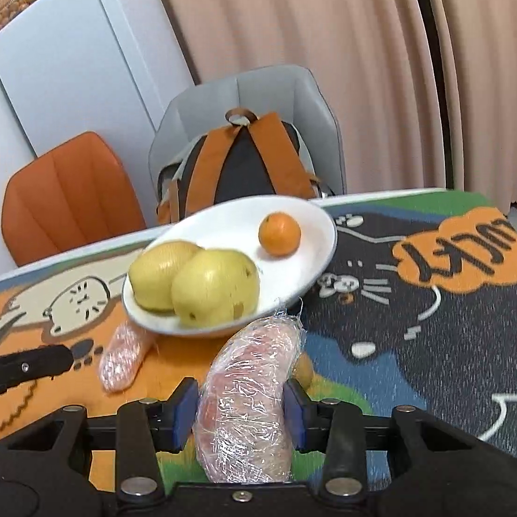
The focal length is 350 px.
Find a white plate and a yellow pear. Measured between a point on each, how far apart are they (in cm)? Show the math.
White plate: pixel (230, 224), depth ≈ 39.1 cm
Yellow pear: pixel (152, 273), depth ≈ 29.3 cm
Gap in the image plane ≈ 9.0 cm
Depth gap = 39.1 - 29.3 = 9.8 cm
Straight-line distance = √(gap in the image plane² + depth gap²) = √(9.0² + 9.8²) = 13.3 cm
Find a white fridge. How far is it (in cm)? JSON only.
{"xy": [80, 63], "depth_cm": 82.5}
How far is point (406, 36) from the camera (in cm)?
94.8
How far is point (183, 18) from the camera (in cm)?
105.4
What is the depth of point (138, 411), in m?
0.092
